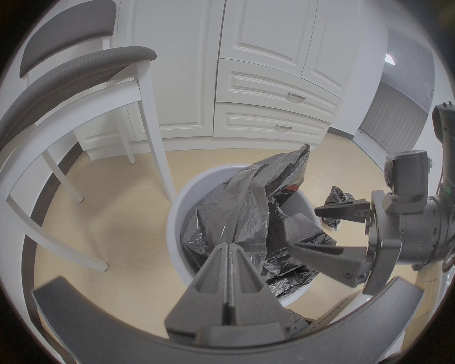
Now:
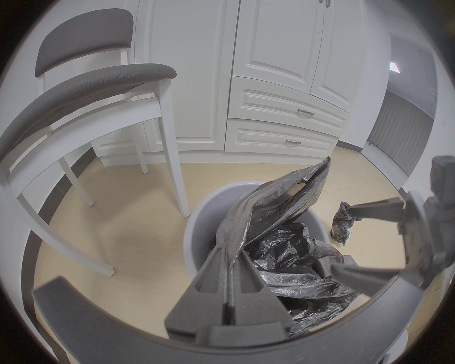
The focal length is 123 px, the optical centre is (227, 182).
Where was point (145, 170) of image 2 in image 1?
[132, 161]
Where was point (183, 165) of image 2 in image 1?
[170, 152]
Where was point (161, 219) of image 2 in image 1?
[150, 209]
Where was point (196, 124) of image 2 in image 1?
[182, 109]
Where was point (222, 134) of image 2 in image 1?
[210, 119]
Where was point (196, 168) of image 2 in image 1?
[184, 155]
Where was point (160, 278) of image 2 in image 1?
[152, 269]
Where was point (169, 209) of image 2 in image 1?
[158, 198]
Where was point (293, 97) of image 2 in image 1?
[284, 80]
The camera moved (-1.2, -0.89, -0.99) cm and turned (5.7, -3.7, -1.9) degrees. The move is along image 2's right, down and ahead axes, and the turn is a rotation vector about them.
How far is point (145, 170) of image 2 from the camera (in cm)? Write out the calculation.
Same point in image 1: (132, 161)
Lens distortion: too large to triangulate
Depth by eye ≈ 57.3 cm
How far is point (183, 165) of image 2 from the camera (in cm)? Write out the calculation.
Same point in image 1: (170, 152)
Lens distortion: small
With the camera's turn undone = (170, 152) rotated by (-5.7, 3.7, 1.9) degrees = (181, 164)
Parallax in x = 181 − 183 = -2 px, too small to triangulate
Depth by eye ≈ 66.7 cm
